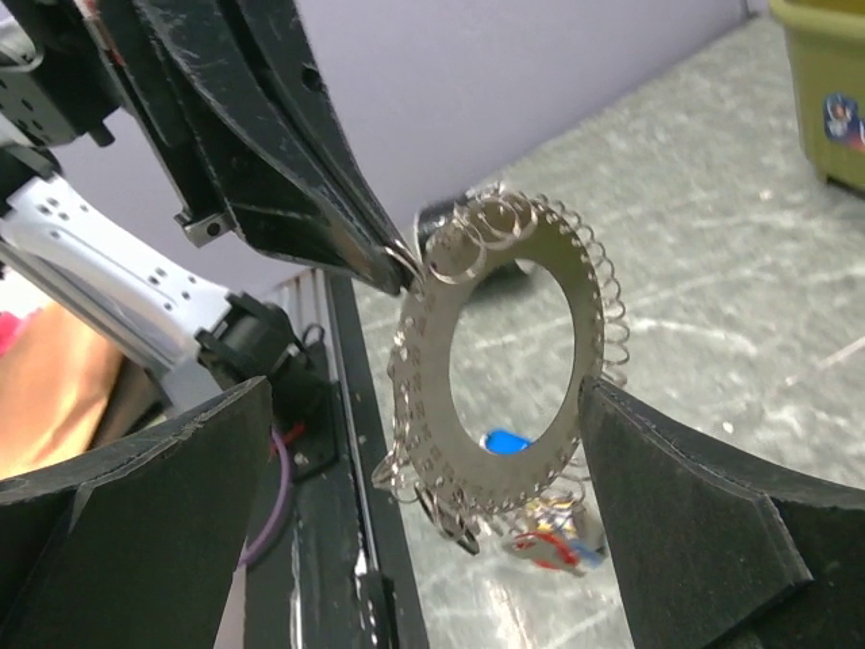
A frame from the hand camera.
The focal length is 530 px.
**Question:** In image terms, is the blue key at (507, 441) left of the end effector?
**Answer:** No

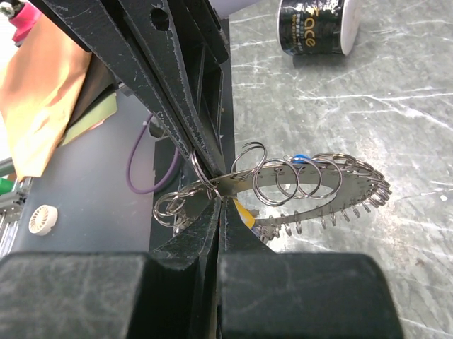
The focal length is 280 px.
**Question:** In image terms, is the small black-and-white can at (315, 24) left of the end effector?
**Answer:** No

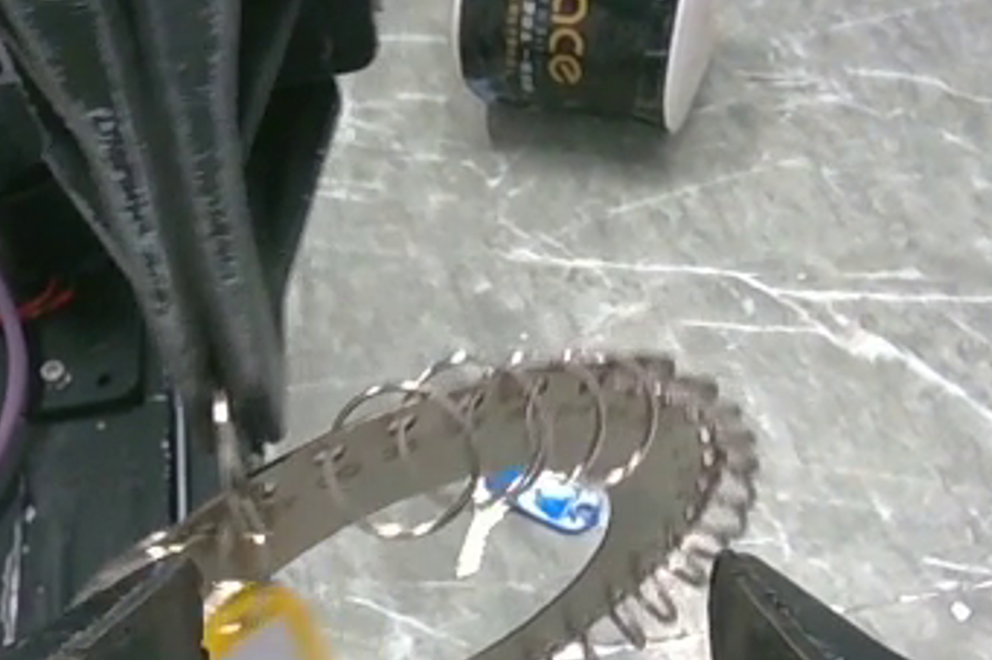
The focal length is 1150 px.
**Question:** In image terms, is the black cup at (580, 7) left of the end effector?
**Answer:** No

